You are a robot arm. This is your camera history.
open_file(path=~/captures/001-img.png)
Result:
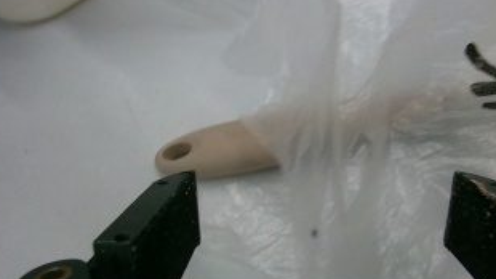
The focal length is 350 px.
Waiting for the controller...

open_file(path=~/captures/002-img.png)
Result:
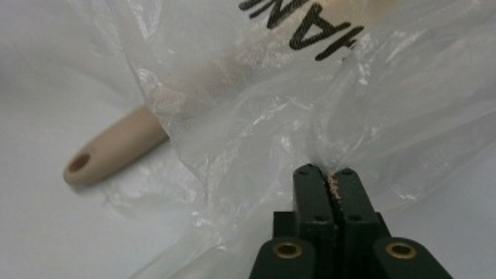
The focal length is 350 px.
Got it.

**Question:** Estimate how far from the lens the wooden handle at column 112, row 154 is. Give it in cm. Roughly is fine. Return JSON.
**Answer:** {"value_cm": 18}

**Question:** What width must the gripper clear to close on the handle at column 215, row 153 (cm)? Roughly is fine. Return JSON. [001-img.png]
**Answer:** {"value_cm": 2}

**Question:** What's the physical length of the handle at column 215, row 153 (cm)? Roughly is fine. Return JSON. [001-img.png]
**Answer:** {"value_cm": 5}

